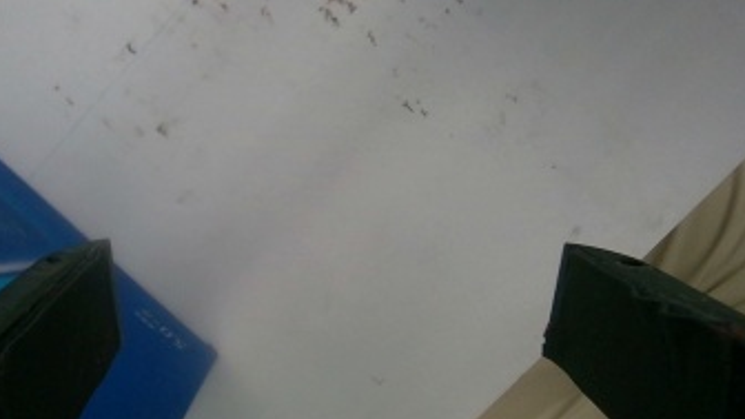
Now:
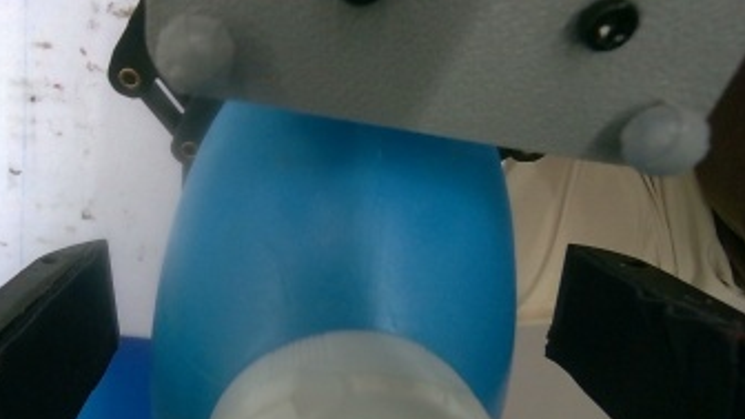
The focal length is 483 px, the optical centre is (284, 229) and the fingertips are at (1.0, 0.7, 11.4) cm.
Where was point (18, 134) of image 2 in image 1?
[160, 20]
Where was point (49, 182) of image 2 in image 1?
[153, 79]
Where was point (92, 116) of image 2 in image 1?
[233, 51]
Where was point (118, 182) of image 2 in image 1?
[213, 120]
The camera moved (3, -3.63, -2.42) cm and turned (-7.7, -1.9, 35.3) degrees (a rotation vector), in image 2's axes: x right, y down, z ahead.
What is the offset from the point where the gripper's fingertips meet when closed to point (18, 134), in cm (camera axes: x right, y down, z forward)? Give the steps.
Same point in image 1: (160, 20)
Lens distortion: small
Corrected for the turn = (160, 20) rotated by (7.7, 1.9, -35.3) degrees = (48, 59)
Shift in y = 59 - 134 = -75 px
Pixels from centre = 59 - 229 = -170 px
Depth = (focal length * move down - pixels from centre * move ahead) / shift = (483 * (-3.63) - (-170) * (-2.42)) / (-75) = (-1753.29 - 411.4) / (-75) = -2164.69 / (-75) = 28.9 cm
Right of the camera = (x - centre x) * depth / focal length = (18 - 284) * 28.9 / 483 = -15.9 cm
Down from the camera = (y - centre y) * depth / focal length = (134 - 229) * 28.9 / 483 = -5.7 cm
Offset = (right, down, depth) - fingertips = (-15.9, -5.7, 28.9) - (1.0, 0.7, 11.4) = (-16.9, -6.4, 17.5) cm
If I closed now, would that point be between the fingertips? no
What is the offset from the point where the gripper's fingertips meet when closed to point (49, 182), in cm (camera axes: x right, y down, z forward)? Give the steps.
Same point in image 1: (153, 79)
Lens distortion: small
Corrected for the turn = (153, 79) rotated by (7.7, 1.9, -35.3) degrees = (81, 115)
Shift in y = 115 - 182 = -67 px
Pixels from centre = 115 - 229 = -114 px
Depth = (focal length * move down - pixels from centre * move ahead) / shift = (483 * (-3.63) - (-114) * (-2.42)) / (-67) = (-1753.29 - 275.88) / (-67) = -2029.17 / (-67) = 30.3 cm
Right of the camera = (x - centre x) * depth / focal length = (49 - 284) * 30.3 / 483 = -14.7 cm
Down from the camera = (y - centre y) * depth / focal length = (182 - 229) * 30.3 / 483 = -2.9 cm
Offset = (right, down, depth) - fingertips = (-14.7, -2.9, 30.3) - (1.0, 0.7, 11.4) = (-15.7, -3.6, 18.9) cm
If I closed now, would that point be between the fingertips? no
